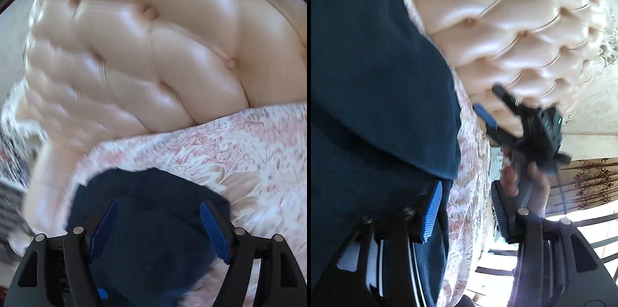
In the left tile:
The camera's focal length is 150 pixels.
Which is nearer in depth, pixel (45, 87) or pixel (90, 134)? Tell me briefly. Comparing pixel (45, 87) and pixel (90, 134), the smaller distance from the camera belongs to pixel (45, 87).
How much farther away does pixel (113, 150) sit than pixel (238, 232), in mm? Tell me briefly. Relative to pixel (238, 232), pixel (113, 150) is further back by 409 millimetres.
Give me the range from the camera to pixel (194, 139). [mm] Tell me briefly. Seen from the camera, pixel (194, 139) lies at a depth of 287 millimetres.
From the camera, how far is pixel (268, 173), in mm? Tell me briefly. The distance from the camera to pixel (268, 173) is 168 millimetres.
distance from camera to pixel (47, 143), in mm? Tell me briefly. Measured from the camera, pixel (47, 143) is 584 millimetres away.
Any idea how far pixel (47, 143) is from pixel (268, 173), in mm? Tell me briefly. The 3D distance between pixel (47, 143) and pixel (268, 173) comes to 820 millimetres.
